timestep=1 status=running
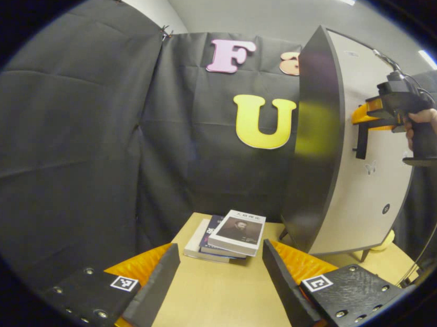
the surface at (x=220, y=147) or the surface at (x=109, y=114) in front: The surface at (x=109, y=114).
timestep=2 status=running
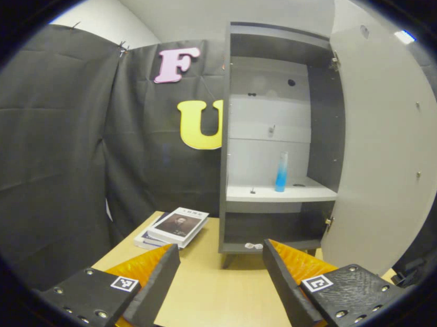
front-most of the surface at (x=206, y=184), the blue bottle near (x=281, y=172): The blue bottle near (x=281, y=172).
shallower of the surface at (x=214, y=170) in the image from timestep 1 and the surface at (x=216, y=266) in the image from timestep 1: The surface at (x=216, y=266) in the image from timestep 1.
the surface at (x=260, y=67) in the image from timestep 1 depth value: 0.229 m.
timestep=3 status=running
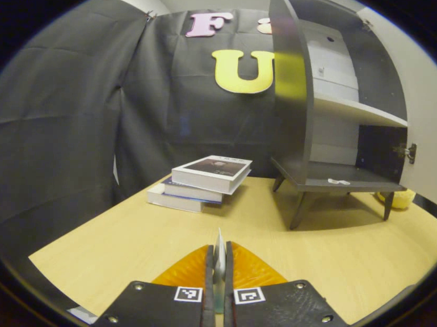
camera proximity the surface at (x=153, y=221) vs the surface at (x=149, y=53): The surface at (x=153, y=221).
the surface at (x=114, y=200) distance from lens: 0.788 m.
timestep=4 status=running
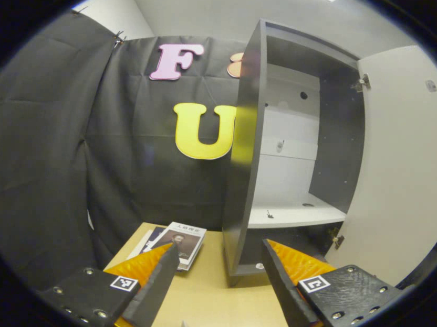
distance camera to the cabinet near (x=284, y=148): 0.636 m.
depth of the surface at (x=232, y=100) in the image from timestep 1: 0.233 m.
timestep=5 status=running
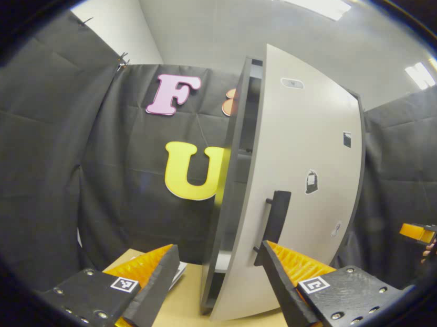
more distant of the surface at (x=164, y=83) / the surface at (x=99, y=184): The surface at (x=164, y=83).
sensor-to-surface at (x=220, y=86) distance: 0.990 m.
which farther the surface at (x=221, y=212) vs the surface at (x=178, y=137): The surface at (x=178, y=137).
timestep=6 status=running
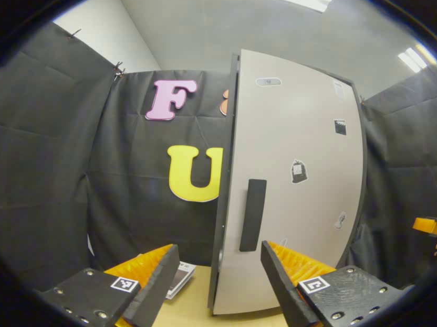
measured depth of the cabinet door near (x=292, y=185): 0.353 m.
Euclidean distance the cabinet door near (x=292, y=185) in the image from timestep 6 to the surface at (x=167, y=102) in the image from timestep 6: 0.898 m.
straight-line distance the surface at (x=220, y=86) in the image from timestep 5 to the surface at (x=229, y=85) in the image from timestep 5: 0.065 m.
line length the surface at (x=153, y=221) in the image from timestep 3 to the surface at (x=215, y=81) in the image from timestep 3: 0.702 m.
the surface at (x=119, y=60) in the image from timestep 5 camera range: 0.850 m.
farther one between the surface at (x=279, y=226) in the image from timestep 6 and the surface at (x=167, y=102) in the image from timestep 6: The surface at (x=167, y=102) in the image from timestep 6.
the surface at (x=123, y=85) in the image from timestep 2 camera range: 0.249 m.
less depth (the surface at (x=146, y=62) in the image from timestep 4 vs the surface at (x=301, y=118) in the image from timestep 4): The surface at (x=301, y=118) in the image from timestep 4.
